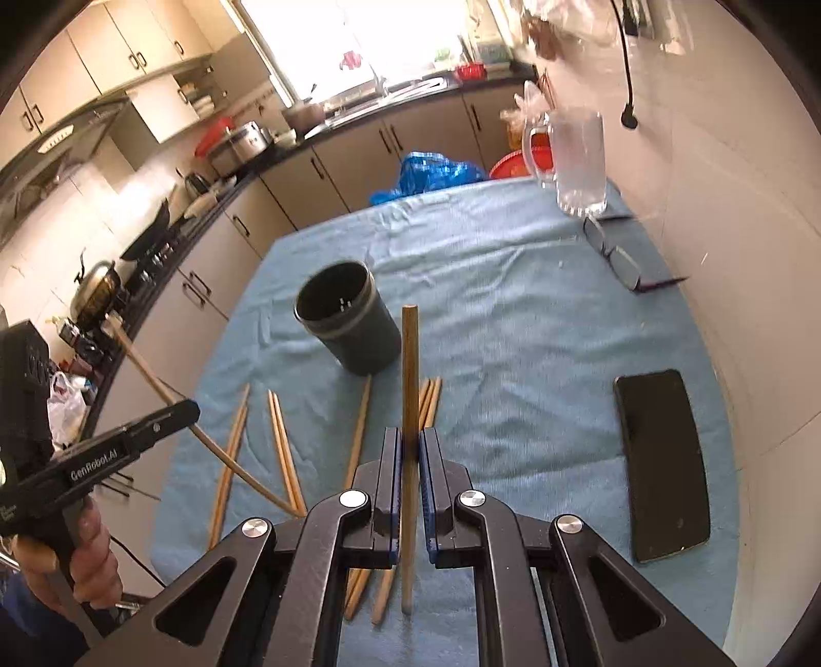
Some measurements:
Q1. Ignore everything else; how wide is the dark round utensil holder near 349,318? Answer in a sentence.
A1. To fit around the dark round utensil holder near 349,318, the fingers should spread 7.3 cm.

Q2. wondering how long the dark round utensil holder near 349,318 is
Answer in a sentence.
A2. In the real world, the longest dimension of the dark round utensil holder near 349,318 is about 12.3 cm.

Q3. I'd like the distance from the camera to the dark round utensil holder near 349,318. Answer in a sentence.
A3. The range from the camera to the dark round utensil holder near 349,318 is 27.1 cm.

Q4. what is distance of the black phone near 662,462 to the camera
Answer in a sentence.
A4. The distance between the lens and the black phone near 662,462 is 17.8 cm.

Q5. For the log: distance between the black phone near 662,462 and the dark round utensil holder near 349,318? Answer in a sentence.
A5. The estimated distance from the dark round utensil holder near 349,318 to the black phone near 662,462 is 29.5 cm.

